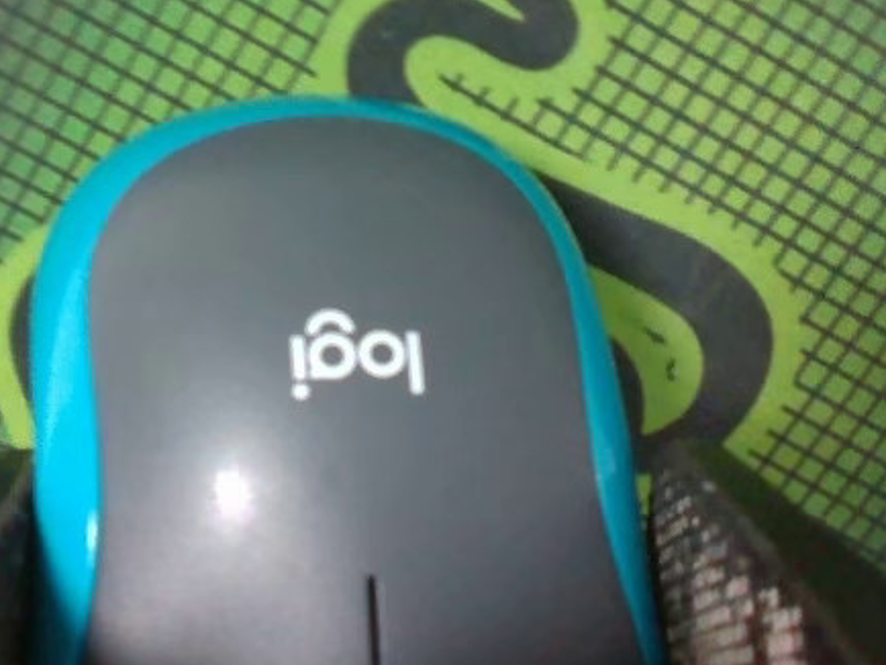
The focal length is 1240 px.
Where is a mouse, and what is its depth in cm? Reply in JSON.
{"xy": [333, 474], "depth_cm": 10.1}
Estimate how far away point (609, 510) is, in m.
0.107
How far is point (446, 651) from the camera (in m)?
0.098
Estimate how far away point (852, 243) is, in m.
0.159
